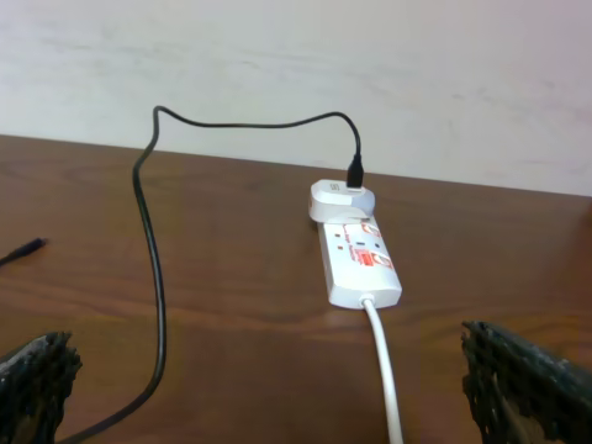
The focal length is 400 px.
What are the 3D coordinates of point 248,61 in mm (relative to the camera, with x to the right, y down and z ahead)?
(-65, -219, 538)

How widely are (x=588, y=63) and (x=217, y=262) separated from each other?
1.871 feet

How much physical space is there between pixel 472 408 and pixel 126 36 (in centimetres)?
57.2

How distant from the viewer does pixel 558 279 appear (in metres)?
0.450

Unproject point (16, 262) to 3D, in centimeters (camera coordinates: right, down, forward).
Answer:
(-25.5, 3.7, 34.2)

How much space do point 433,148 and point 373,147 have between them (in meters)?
0.092

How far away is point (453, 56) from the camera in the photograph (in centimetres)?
55.8

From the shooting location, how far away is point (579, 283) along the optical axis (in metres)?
0.449

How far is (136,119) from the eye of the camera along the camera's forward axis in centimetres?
56.6

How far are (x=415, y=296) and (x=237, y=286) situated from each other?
16.7 centimetres

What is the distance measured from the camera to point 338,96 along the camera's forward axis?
0.574 metres

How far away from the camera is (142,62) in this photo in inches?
20.73

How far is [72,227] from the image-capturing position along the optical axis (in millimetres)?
398

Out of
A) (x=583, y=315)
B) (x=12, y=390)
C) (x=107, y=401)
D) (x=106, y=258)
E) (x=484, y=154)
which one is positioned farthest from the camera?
(x=484, y=154)

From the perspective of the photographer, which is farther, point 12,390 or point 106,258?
point 106,258

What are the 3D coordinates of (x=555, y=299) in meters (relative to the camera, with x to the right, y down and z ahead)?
(0.255, 0.076, 0.418)

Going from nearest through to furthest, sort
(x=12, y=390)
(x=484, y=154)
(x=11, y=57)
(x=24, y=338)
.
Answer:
(x=12, y=390), (x=24, y=338), (x=11, y=57), (x=484, y=154)

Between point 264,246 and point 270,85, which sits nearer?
point 264,246

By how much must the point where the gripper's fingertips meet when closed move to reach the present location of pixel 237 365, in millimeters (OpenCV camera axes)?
(-34, 70, 195)

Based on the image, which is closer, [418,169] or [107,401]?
[107,401]

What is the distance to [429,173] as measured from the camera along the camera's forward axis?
0.649 metres

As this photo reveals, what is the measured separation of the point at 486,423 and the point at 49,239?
1.324 feet

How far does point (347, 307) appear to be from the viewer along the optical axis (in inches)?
14.15

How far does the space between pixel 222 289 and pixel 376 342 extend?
0.137m

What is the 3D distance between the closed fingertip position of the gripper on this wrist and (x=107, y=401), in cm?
20.7

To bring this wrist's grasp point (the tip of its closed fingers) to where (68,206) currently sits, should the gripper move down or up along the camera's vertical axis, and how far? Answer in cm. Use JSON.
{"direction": "up", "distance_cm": 5.2}

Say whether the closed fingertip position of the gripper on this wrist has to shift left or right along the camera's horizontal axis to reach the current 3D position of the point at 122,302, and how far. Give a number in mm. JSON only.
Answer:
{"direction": "left", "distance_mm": 136}
